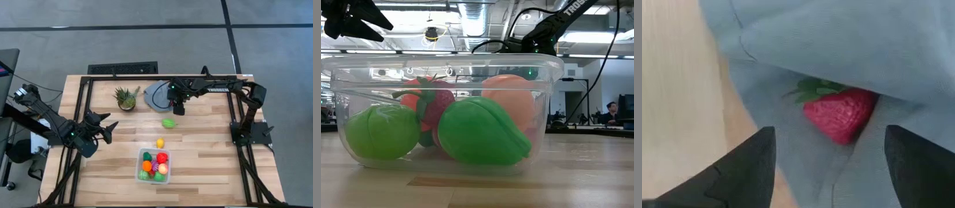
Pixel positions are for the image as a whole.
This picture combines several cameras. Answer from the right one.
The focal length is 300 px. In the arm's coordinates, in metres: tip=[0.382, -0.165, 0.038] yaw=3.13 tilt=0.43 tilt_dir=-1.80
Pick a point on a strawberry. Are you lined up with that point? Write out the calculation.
Strawberry: at (841, 112)
Spot straight below the gripper: (822, 132)
Gap right in the image ≈ 0.007 m
Gap up in the image ≈ 0.009 m
Image right, in the arm's axes = (cos(yaw), sin(yaw)) = (cos(3.13), sin(3.13)) = (-1.000, 0.012)
Image up, in the arm's axes = (-sin(yaw), cos(yaw)) = (-0.012, -1.000)
Move = gap right × image right + gap up × image up = 0.007 × (-1.000, 0.012) + 0.009 × (-0.012, -1.000) = (-0.007, -0.009) m
New position = tip + move = (0.382, -0.165) + (-0.007, -0.009) = (0.375, -0.174) m
Length of the move = √((-0.007)² + (-0.009)²) = 0.011 m
Lined up (within 0.02 m)? 0.011 < 0.02, so yes
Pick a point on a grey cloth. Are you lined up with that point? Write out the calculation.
Grey cloth: at (894, 20)
Spot straight below the gripper: (822, 132)
Gap right in the image ≈ 0.019 m
Gap up in the image ≈ 0.040 m
Image right, in the arm's axes = (cos(yaw), sin(yaw)) = (cos(3.13), sin(3.13)) = (-1.000, 0.012)
Image up, in the arm's axes = (-sin(yaw), cos(yaw)) = (-0.012, -1.000)
Move = gap right × image right + gap up × image up = 0.019 × (-1.000, 0.012) + 0.040 × (-0.012, -1.000) = (-0.019, -0.040) m
New position = tip + move = (0.382, -0.165) + (-0.019, -0.040) = (0.363, -0.205) m
Length of the move = √((-0.019)² + (-0.040)²) = 0.044 m
Lined up (within 0.02 m)? 0.044 ≥ 0.02, so no
